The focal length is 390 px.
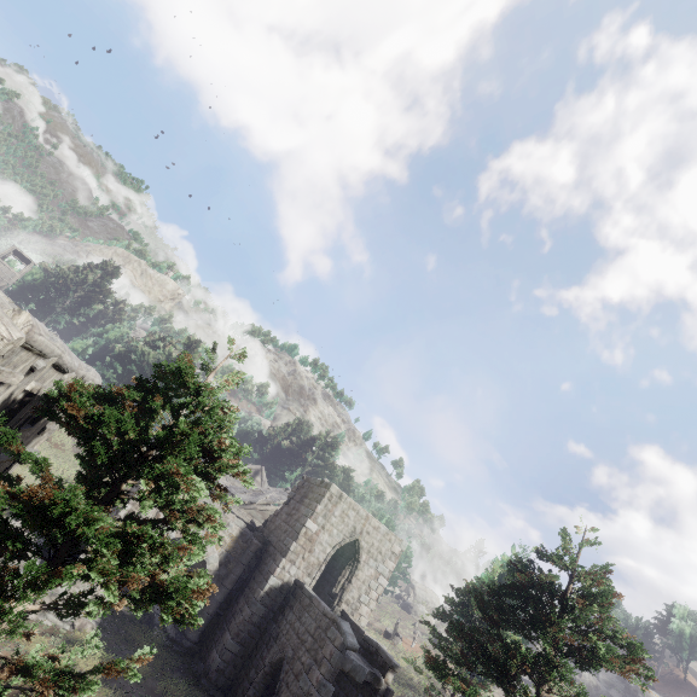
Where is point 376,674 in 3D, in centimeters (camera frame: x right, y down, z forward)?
(112, 1279, 1531)

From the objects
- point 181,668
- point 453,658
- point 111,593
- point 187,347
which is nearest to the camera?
point 111,593

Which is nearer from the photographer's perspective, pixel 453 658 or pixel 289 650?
pixel 453 658

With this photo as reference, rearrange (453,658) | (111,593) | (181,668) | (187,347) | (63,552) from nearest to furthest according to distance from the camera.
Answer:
1. (111,593)
2. (63,552)
3. (453,658)
4. (181,668)
5. (187,347)

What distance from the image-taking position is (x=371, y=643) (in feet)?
56.3

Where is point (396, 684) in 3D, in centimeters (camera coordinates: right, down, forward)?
(348, 2387, 2772)

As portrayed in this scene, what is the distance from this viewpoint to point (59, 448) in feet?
102

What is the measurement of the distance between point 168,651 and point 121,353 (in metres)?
36.5

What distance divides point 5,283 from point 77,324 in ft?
102

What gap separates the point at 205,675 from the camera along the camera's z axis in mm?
17130

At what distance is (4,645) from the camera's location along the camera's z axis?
44.3 ft

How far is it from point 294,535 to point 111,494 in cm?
1349

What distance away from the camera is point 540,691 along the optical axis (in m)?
11.7

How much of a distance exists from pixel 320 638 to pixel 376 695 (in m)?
3.26

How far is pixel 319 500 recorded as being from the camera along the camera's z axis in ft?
67.8

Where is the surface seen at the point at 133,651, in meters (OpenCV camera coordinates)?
(-8.93, 12.67, 16.62)

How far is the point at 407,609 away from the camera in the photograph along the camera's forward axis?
203 feet

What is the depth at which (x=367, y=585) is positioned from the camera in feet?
68.4

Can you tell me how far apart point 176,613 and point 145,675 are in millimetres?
12356

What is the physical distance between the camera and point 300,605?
1749cm

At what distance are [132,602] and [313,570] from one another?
12.2 metres

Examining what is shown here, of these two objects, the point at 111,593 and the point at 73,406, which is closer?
the point at 111,593

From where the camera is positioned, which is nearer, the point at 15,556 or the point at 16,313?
the point at 16,313
